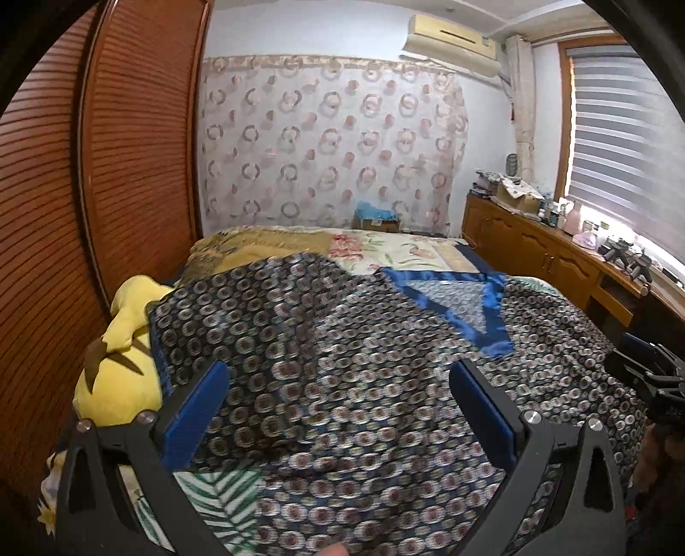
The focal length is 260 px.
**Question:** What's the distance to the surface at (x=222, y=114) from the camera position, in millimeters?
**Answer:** ~1643 mm

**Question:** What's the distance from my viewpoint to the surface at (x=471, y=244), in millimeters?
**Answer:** ~2163 mm

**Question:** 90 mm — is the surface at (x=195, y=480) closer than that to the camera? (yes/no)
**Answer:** no

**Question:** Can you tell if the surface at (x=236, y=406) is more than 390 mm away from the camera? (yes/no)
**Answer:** no

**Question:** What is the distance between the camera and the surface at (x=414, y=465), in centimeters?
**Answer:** ~15.7 cm

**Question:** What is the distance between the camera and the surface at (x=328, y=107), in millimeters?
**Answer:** ~1733 mm

